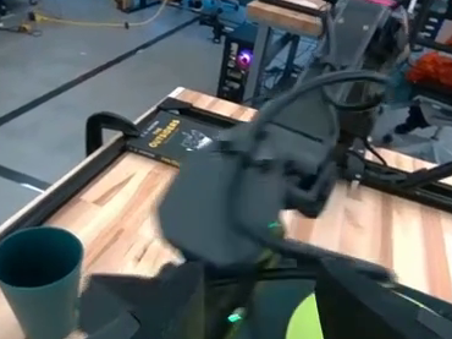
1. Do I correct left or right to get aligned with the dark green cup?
Left.
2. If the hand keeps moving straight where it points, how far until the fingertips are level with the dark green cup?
Roughly 268 mm.
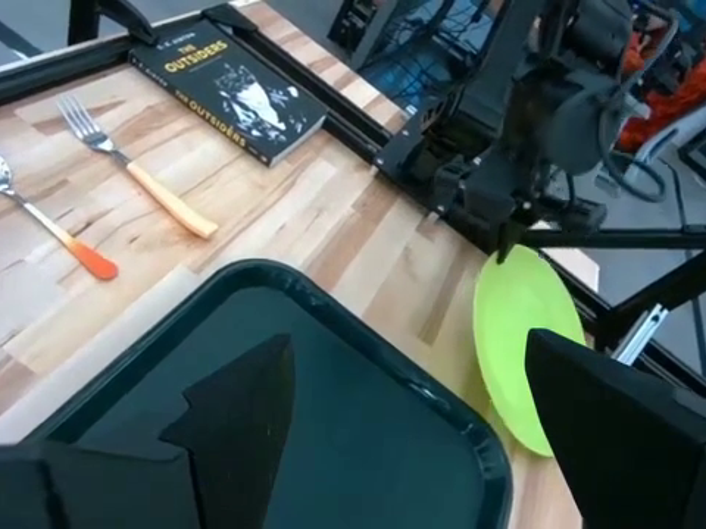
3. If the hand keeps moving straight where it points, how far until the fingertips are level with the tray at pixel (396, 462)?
Roughly 254 mm.
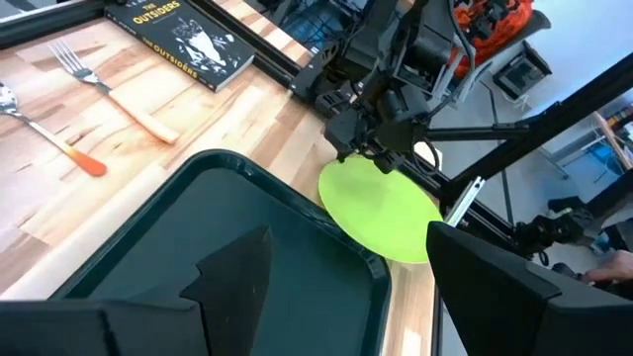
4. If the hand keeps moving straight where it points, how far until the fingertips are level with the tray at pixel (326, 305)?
Roughly 260 mm.
